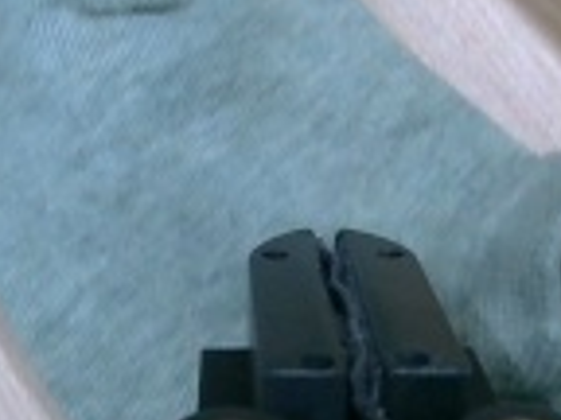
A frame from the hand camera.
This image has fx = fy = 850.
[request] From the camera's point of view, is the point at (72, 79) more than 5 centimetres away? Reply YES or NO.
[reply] YES
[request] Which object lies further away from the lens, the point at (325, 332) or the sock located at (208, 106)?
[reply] sock located at (208, 106)
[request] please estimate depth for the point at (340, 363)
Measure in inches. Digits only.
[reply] 2.8
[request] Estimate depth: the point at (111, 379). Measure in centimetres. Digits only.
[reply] 12.0
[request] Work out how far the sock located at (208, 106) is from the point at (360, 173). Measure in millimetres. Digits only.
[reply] 26
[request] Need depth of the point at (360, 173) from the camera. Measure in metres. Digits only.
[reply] 0.114
